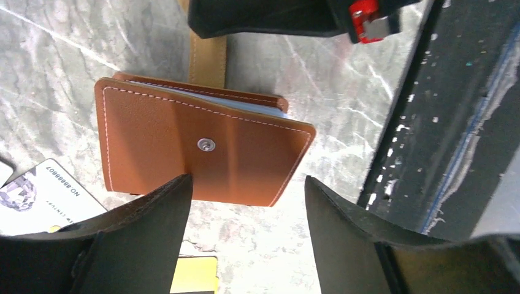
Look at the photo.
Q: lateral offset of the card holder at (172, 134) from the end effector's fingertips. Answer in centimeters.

left: 3.7

